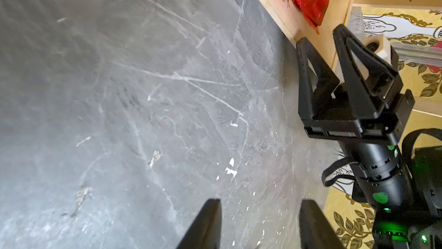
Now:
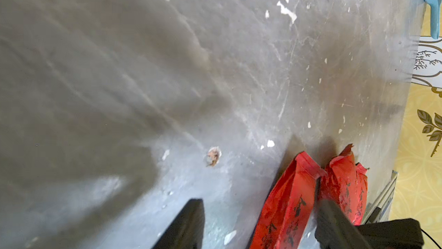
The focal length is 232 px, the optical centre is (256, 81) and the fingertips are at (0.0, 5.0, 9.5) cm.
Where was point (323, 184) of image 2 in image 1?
out of view
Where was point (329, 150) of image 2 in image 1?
out of view
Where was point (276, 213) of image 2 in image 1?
out of view
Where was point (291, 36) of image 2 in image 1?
[231, 185]
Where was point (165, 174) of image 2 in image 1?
out of view
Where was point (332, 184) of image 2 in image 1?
out of view
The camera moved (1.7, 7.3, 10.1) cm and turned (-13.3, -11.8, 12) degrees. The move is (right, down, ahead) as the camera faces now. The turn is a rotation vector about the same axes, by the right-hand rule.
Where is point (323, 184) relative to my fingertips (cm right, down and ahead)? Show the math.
Match in image 1: out of view, so can't triangulate
Depth by eye ≈ 23.2 cm
Right of the camera ≈ 6.7 cm
Down from the camera ≈ 9.6 cm
From the fingertips = (right, down, depth) - fingertips = (6.7, 9.6, 23.2) - (0.0, 5.0, 9.5) = (6.7, 4.6, 13.7) cm
Between the fingers? no
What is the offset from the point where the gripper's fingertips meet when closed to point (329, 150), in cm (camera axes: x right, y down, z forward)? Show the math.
Match in image 1: out of view, so can't triangulate
Depth by eye ≈ 25.4 cm
Right of the camera ≈ 8.0 cm
Down from the camera ≈ 7.1 cm
From the fingertips = (right, down, depth) - fingertips = (8.0, 7.1, 25.4) - (0.0, 5.0, 9.5) = (8.0, 2.1, 15.9) cm
Between the fingers? no
